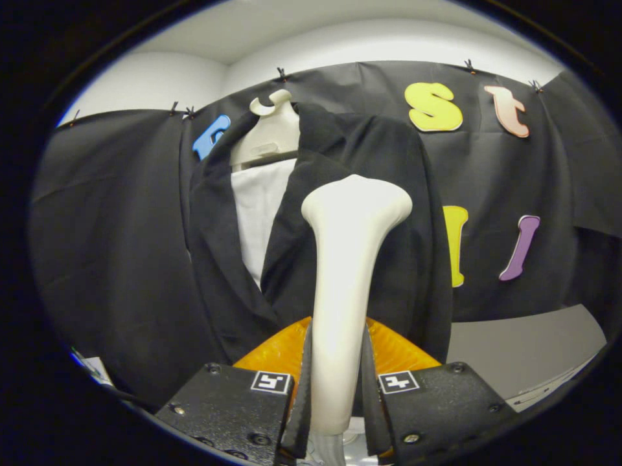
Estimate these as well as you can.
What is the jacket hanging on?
A pale hanger

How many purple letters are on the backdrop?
There is one purple letter.

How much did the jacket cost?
The photo doesn't show a price, so I can't tell what it cost.

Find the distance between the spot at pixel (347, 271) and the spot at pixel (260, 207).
0.190m

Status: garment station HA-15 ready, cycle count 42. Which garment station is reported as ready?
HA-15

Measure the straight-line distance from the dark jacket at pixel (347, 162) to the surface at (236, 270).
0.215m

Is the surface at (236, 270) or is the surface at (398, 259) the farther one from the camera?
the surface at (236, 270)

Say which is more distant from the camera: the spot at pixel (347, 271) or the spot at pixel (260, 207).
the spot at pixel (260, 207)

